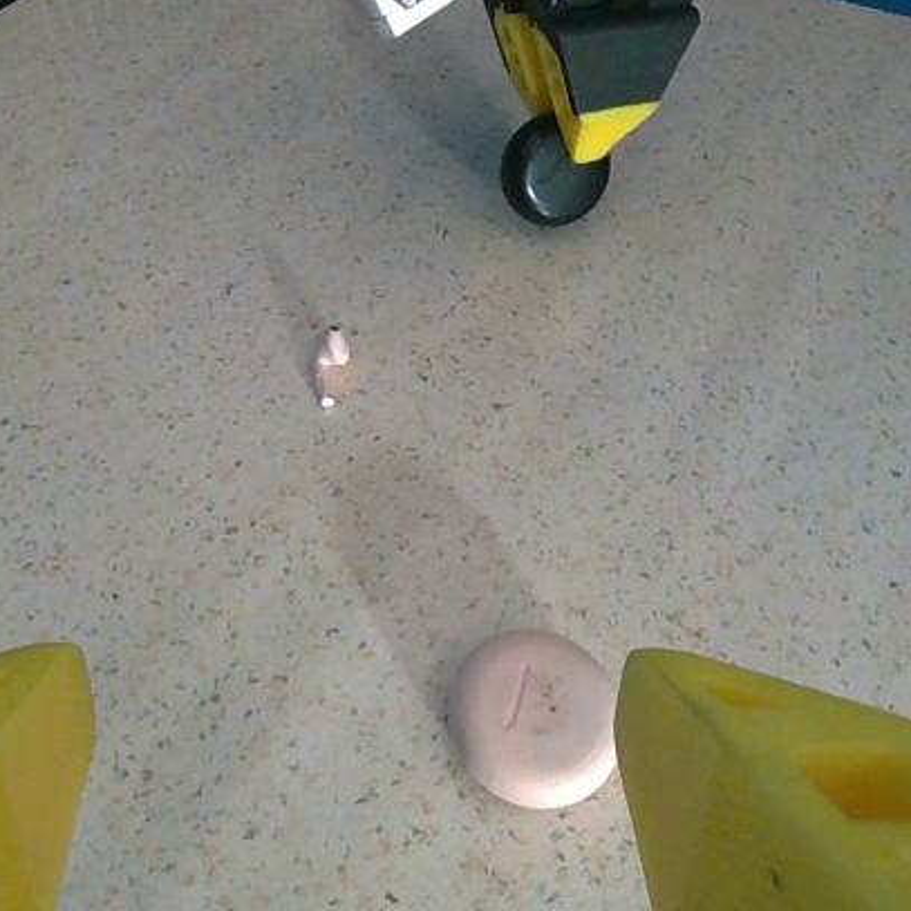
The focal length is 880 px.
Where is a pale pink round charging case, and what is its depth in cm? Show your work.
Location: (531, 719)
Endpoints: (532, 632), (532, 809)
Apparent span = 809 - 632 = 177 px
Real span ≈ 4.7 cm
Distance = focal length · real span / apparent span = 880 · 4.7 / 177 = 23.4 cm
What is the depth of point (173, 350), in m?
0.362
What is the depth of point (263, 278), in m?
0.388
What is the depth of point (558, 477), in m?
0.316
